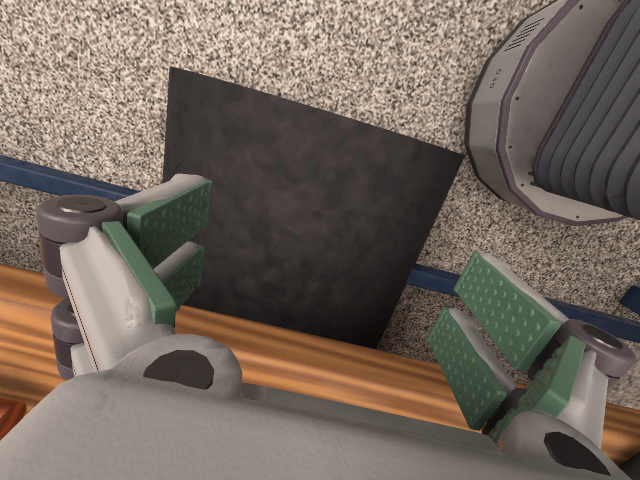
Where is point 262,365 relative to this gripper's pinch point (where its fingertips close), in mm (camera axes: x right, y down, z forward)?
(-65, 118, 168)

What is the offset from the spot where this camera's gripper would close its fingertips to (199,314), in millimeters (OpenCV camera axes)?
(-142, 72, 196)

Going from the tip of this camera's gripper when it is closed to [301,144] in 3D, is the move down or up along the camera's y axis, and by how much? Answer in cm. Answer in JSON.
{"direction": "up", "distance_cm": 19.5}

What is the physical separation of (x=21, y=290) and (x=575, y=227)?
1487 mm

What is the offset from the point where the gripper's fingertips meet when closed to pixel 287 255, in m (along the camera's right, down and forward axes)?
(-0.077, 0.022, 0.507)

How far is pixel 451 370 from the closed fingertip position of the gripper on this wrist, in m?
0.07

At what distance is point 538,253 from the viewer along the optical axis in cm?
111.5

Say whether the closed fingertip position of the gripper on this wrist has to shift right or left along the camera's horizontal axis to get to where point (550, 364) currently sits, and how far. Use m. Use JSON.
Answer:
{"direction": "right", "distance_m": 0.048}

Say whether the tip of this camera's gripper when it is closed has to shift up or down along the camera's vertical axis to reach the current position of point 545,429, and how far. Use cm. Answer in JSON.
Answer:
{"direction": "down", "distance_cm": 1.7}

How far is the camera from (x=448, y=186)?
2.510 feet

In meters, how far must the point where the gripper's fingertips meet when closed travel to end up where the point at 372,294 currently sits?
0.65

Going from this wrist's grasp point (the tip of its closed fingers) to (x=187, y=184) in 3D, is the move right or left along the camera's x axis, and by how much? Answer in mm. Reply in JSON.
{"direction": "left", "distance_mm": 52}

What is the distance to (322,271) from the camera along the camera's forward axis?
0.66 metres

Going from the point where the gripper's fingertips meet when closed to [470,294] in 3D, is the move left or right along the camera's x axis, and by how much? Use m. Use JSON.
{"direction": "right", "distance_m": 0.057}

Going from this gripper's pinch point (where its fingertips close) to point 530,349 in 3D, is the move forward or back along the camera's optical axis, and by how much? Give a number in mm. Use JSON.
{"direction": "back", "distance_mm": 43}

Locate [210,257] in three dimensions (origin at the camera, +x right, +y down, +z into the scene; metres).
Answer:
(-0.261, 0.042, 0.680)

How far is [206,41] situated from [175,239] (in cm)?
101.7

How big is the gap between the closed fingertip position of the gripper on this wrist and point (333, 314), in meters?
0.62

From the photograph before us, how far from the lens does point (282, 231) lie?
2.016 ft

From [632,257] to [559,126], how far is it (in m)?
0.86
